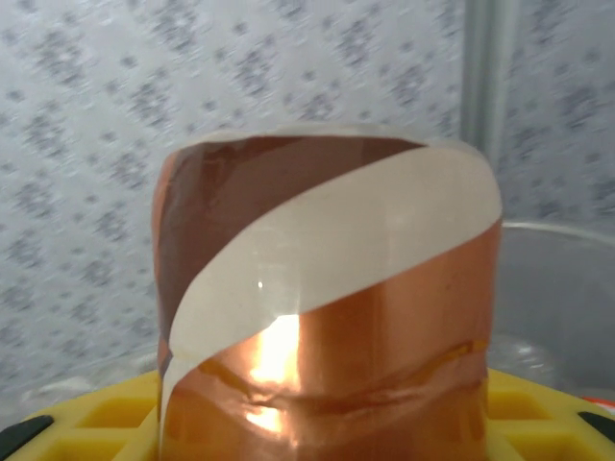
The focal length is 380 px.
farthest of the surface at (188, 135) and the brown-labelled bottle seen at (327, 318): the surface at (188, 135)
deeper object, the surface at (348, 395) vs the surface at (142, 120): the surface at (142, 120)
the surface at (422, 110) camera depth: 0.473 meters
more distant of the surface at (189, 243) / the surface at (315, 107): the surface at (315, 107)
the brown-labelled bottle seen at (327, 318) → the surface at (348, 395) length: 0.011 meters
